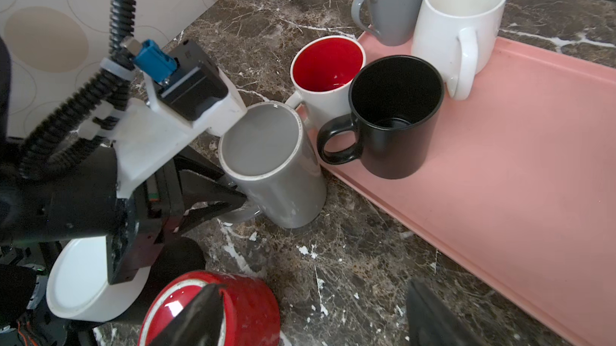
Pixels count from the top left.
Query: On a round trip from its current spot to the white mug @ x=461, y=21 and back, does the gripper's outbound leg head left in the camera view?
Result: no
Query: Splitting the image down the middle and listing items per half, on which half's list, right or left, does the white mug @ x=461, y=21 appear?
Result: right
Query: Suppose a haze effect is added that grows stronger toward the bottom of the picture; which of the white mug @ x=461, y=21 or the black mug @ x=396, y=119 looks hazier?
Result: the black mug
